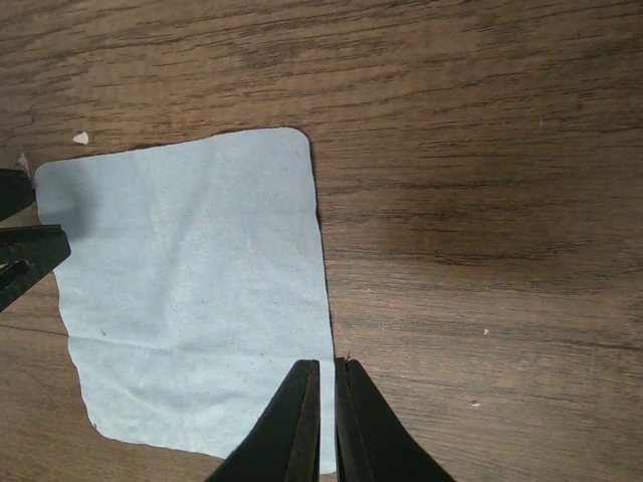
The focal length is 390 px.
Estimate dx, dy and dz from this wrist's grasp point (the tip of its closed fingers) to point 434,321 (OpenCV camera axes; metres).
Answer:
(0.038, -0.007, 0.039)

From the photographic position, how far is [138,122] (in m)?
0.153

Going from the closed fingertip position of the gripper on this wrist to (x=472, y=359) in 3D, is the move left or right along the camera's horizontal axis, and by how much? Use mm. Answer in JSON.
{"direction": "right", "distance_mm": 50}

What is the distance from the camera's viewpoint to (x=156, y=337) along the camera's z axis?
0.172 m

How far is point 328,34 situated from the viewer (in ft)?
0.408

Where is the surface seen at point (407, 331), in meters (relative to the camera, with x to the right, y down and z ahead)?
(0.031, 0.032, 0.138)

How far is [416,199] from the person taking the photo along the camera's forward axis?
12.7cm

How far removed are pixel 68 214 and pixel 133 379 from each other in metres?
0.081

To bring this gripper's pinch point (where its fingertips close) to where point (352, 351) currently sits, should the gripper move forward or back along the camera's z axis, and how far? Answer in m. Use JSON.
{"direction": "forward", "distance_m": 0.051}

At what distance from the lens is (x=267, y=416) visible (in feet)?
0.215

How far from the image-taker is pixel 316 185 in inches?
5.37

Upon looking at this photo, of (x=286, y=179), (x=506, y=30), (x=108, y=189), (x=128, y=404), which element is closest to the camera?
(x=506, y=30)

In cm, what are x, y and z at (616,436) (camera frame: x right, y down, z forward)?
(9.4, 6.2, 12.4)

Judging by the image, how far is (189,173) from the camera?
15.0 centimetres

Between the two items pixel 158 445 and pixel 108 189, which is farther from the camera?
pixel 158 445

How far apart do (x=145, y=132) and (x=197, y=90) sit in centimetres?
2.9

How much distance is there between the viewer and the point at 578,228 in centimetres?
11.5

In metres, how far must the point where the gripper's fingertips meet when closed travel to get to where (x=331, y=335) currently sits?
0.051

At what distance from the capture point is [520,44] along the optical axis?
0.358 feet

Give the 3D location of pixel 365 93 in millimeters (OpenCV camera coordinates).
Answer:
(15, -47, 125)

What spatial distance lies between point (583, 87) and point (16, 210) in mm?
221

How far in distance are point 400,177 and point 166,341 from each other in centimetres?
12.2

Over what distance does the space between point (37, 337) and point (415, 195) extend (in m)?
0.200

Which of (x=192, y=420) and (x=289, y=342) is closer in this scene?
(x=289, y=342)

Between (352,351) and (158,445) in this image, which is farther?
(158,445)

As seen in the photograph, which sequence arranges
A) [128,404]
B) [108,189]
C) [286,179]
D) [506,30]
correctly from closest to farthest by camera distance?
[506,30] → [286,179] → [108,189] → [128,404]
